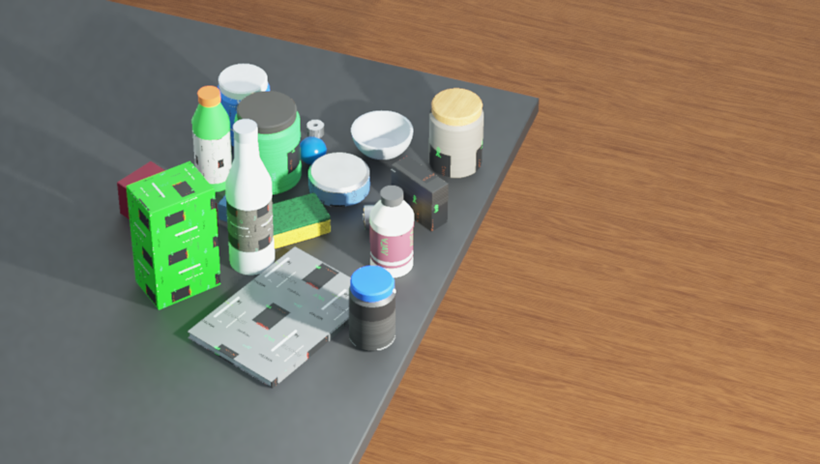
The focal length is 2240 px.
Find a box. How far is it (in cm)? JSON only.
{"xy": [422, 192], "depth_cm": 304.1}
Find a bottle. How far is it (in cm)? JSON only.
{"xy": [248, 205], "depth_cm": 292.0}
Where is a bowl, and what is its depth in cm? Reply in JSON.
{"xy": [382, 134], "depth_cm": 321.6}
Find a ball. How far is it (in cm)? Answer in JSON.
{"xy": [311, 149], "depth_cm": 314.7}
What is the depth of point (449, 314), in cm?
384.6
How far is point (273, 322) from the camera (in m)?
2.92
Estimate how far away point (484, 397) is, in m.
3.70
